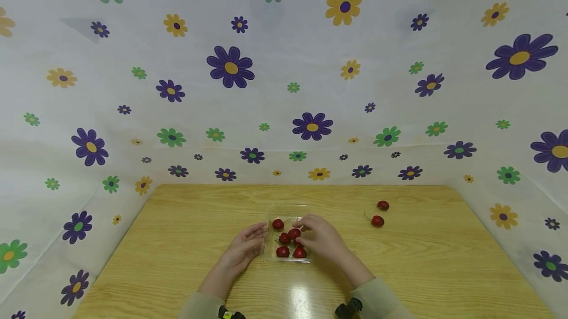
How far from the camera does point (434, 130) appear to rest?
0.578 meters

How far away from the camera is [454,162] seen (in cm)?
63.9

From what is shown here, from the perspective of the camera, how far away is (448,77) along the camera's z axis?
0.476 meters

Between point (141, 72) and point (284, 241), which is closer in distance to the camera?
point (141, 72)

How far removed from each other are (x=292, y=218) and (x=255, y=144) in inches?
10.29

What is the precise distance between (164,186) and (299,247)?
0.511 meters

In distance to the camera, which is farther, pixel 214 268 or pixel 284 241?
pixel 284 241

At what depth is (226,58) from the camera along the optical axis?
0.431 meters

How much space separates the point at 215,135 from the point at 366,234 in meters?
0.504

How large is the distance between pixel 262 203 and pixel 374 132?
1.306ft

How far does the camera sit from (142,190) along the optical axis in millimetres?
688

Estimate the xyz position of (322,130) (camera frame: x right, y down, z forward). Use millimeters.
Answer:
(98, -81, 545)

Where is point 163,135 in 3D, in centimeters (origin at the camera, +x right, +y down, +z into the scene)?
(-33.4, -7.5, 60.8)

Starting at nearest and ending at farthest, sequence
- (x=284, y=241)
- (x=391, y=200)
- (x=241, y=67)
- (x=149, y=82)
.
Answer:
(x=241, y=67), (x=149, y=82), (x=284, y=241), (x=391, y=200)

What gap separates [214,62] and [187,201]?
484 mm

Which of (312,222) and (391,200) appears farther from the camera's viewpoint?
(391,200)

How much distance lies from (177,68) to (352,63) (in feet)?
1.192

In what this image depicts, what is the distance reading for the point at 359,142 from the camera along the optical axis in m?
0.587

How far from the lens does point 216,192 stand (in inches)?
28.81

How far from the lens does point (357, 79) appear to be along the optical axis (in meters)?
0.453

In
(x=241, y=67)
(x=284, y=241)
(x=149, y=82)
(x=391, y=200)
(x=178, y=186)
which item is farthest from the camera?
(x=178, y=186)

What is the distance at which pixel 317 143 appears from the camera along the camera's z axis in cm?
58.7

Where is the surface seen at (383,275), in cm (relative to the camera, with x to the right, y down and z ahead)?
(23.4, 30.1, 50.9)
